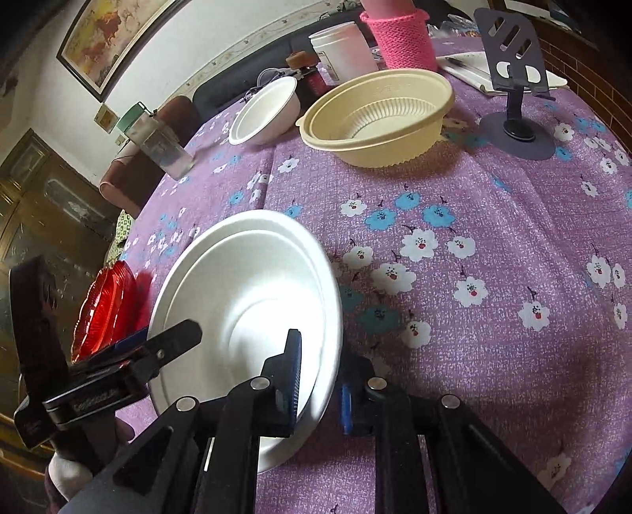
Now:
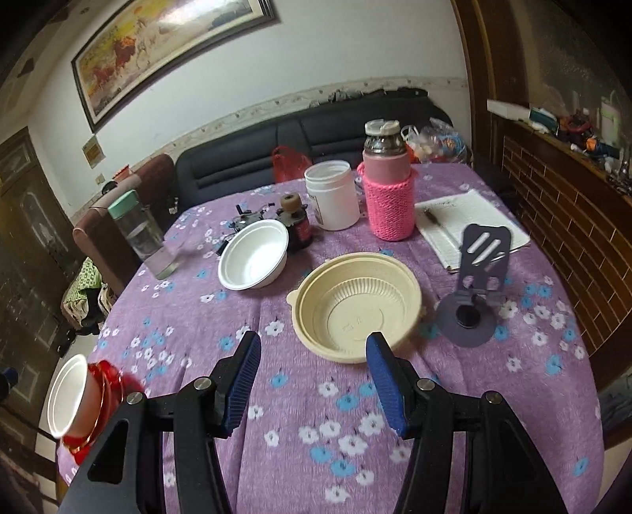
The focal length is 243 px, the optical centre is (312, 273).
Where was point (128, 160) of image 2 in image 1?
hidden
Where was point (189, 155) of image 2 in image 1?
[205, 88]
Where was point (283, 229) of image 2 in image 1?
[291, 79]
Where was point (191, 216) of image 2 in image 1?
[209, 123]
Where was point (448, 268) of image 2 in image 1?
[483, 88]
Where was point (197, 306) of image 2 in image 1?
[210, 179]
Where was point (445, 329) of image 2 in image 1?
[496, 142]
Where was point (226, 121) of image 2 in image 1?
[235, 50]
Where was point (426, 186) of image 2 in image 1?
[448, 48]
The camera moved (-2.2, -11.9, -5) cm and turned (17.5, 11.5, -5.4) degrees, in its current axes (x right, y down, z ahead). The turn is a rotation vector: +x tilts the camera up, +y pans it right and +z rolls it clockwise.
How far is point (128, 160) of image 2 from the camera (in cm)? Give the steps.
Match in image 1: hidden, so can't triangulate
Estimated depth ≈ 158.2 cm
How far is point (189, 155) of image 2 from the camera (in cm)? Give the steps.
Match in image 1: (205, 88)
Lens distortion: too large to triangulate
Estimated depth ≈ 142.7 cm
